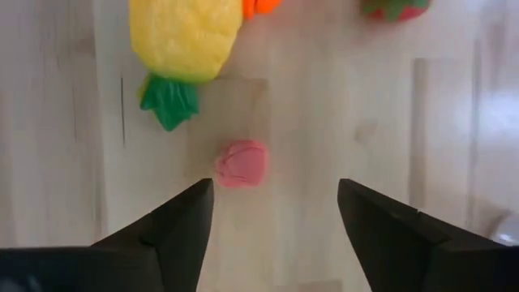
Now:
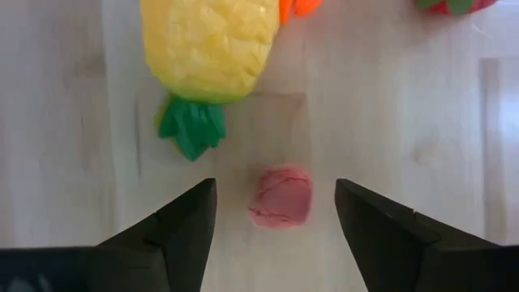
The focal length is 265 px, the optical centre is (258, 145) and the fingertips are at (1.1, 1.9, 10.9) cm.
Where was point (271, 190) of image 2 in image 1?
[233, 156]
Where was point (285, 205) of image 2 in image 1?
[244, 169]
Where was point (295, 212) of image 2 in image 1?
[252, 174]
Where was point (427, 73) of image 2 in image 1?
[370, 68]
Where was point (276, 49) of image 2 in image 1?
[240, 41]
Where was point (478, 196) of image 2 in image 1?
[405, 169]
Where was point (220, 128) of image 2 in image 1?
[194, 104]
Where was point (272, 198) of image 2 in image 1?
[233, 162]
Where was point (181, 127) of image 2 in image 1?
[160, 102]
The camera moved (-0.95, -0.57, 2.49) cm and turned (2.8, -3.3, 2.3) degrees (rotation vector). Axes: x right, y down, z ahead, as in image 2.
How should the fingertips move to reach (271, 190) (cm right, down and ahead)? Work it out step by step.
In image 1: (233, 156)
Lens distortion: small
With the camera's turn undone = (233, 156) rotated by (-2.8, 3.3, -2.3) degrees = (249, 170)
Disparity in x = 249 − 271 = -22 px
Pixels from centre = 249 − 258 = -9 px
Depth = (focal length × move right − pixels from centre × move ahead) / disparity = (265 × (-0.95) − (-9) × 2.49) / (-22) = (-251.75 − (-22.41)) / (-22) = -229.34 / (-22) = 10.4 cm
Right of the camera = (x − centre x) × depth / focal length = (271 − 258) × 10.4 / 265 = 0.5 cm
Down from the camera = (y − centre y) × depth / focal length = (190 − 145) × 10.4 / 265 = 1.8 cm
Offset = (right, down, depth) − fingertips = (0.5, 1.8, 10.4) − (1.1, 1.9, 10.9) = (-0.6, -0.1, -0.5) cm
Between the fingers? yes
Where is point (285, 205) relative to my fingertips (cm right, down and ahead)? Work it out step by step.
In image 1: (244, 169)
Lens distortion: small
With the camera's turn undone = (244, 169) rotated by (-2.8, 3.3, -2.3) degrees = (260, 182)
Disparity in x = 260 − 285 = -25 px
Pixels from centre = 260 − 258 = 2 px
Depth = (focal length × move right − pixels from centre × move ahead) / disparity = (265 × (-0.95) − 2 × 2.49) / (-25) = (-251.75 − 4.98) / (-25) = -256.73 / (-25) = 10.3 cm
Right of the camera = (x − centre x) × depth / focal length = (285 − 258) × 10.3 / 265 = 1.0 cm
Down from the camera = (y − centre y) × depth / focal length = (205 − 145) × 10.3 / 265 = 2.3 cm
Offset = (right, down, depth) − fingertips = (1.0, 2.3, 10.3) − (1.1, 1.9, 10.9) = (-0.1, 0.4, -0.6) cm
Between the fingers? yes
